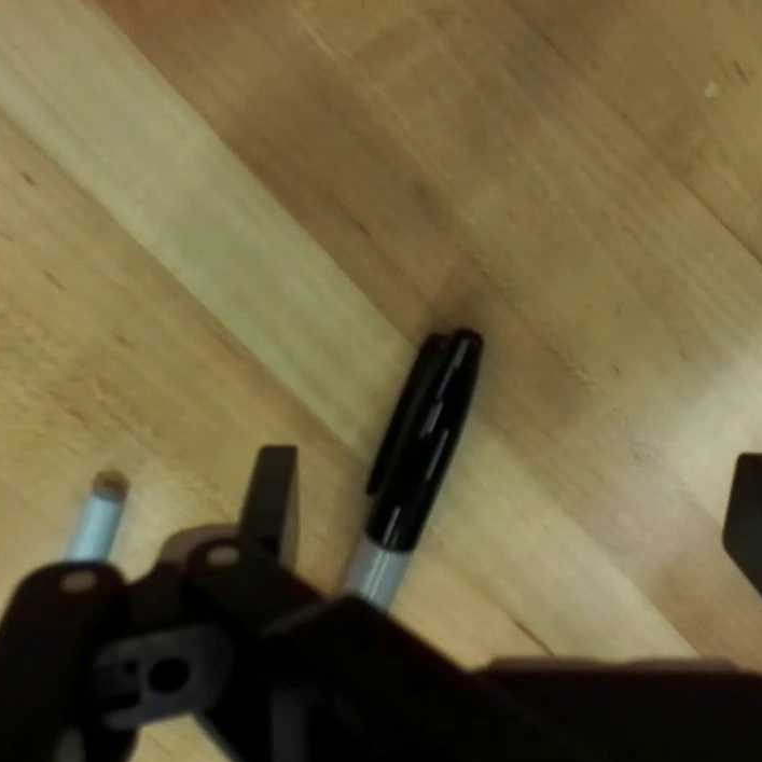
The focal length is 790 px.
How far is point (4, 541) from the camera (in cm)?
17.2
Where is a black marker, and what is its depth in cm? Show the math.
Pixel: (421, 443)
Endpoints: (378, 452), (445, 477)
Span in pixels = √((445 − 378)² + (477 − 452)²) = 72 px
Real span ≈ 1.6 cm
Distance from the camera = focal length × real span / span in pixels = 790 × 1.6 / 72 = 17.6 cm
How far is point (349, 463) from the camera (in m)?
0.180
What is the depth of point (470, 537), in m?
0.190
